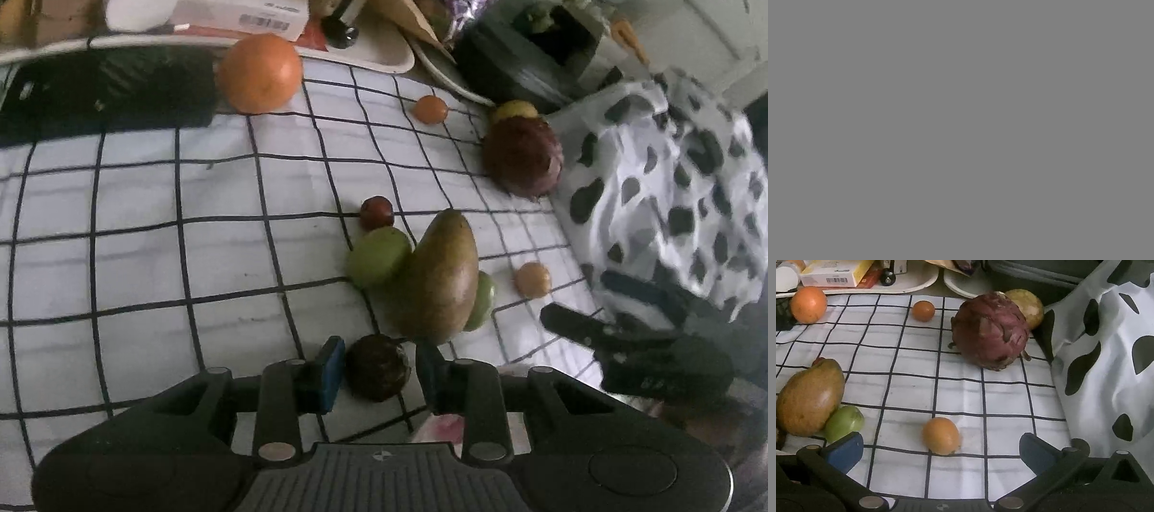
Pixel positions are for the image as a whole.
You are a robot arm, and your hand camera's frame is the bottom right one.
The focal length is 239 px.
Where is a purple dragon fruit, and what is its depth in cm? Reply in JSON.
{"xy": [990, 333], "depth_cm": 20.3}
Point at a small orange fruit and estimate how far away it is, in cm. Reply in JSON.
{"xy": [941, 435], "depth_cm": 17.4}
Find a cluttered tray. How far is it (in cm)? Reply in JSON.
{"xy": [920, 282], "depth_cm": 33.9}
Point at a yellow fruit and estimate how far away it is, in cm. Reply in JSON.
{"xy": [1028, 306], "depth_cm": 25.7}
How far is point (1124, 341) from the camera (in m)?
0.181
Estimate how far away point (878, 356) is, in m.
0.251
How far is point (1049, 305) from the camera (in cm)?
28.6
